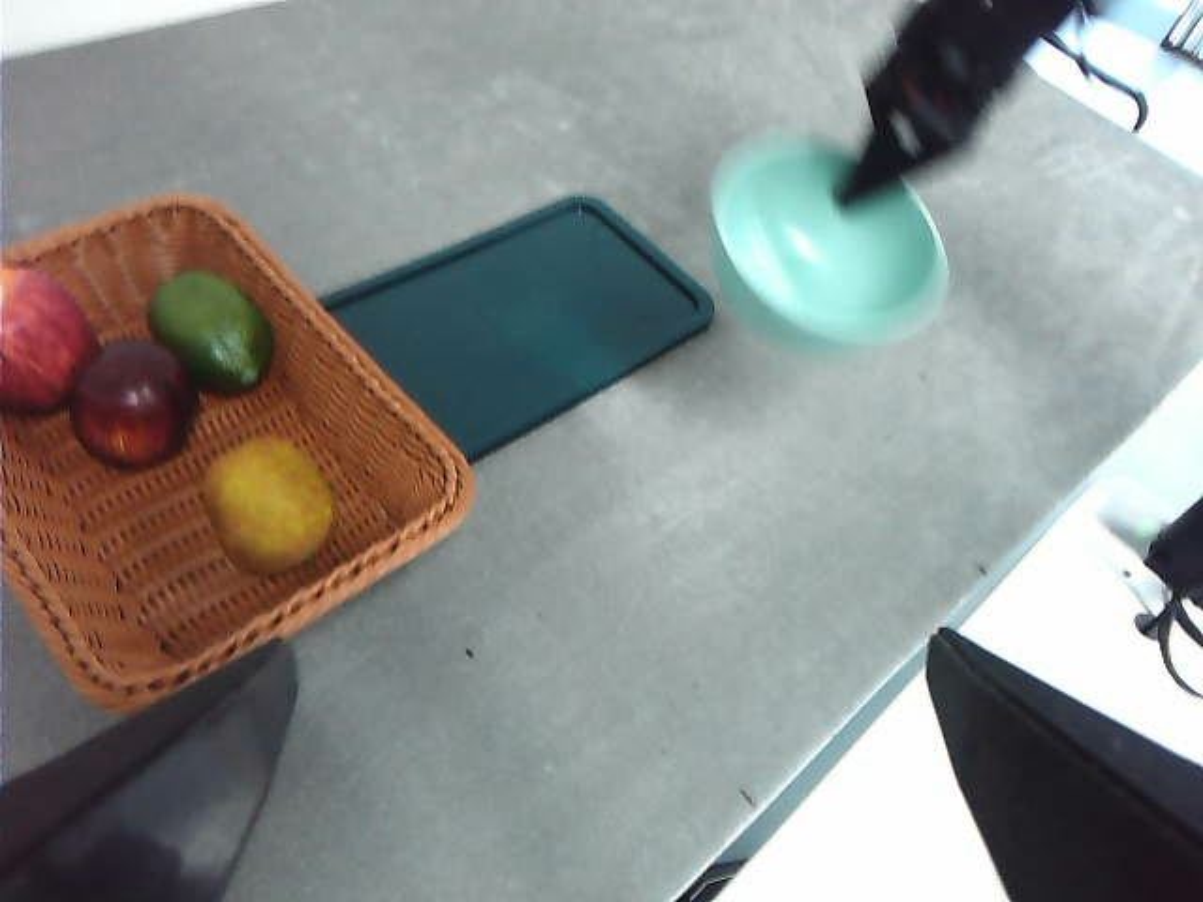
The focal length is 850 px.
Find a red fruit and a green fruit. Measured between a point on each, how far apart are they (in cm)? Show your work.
Red fruit: at (38, 337), depth ~ 43.8 cm
Green fruit: at (209, 329), depth ~ 47.2 cm
Difference across the image ~ 7.2 cm
Depth difference = 47.2 - 43.8 = 3.4 cm
Total distance = sqrt(difference across the image**2 + depth difference**2) = sqrt(7.2**2 + 3.4**2) = 8.0 cm
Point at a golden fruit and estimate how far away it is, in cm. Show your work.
Position in the image: (269, 500)
Edge pixels: (242, 442), (298, 565)
Apparent span = sqrt((298 - 242)**2 + (565 - 442)**2) = 135 px
Physical span ~ 6.9 cm
Distance = focal length * physical span / apparent span = 850 * 6.9 / 135 = 43.4 cm
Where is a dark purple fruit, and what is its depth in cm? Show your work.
Position in the image: (130, 401)
Edge pixels: (102, 458), (167, 350)
Apparent span = sqrt((167 - 102)**2 + (458 - 350)**2) = 126 px
Physical span ~ 6.5 cm
Distance = focal length * physical span / apparent span = 850 * 6.5 / 126 = 43.8 cm
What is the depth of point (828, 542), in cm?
52.9
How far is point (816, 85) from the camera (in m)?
0.86
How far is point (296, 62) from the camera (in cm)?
73.8
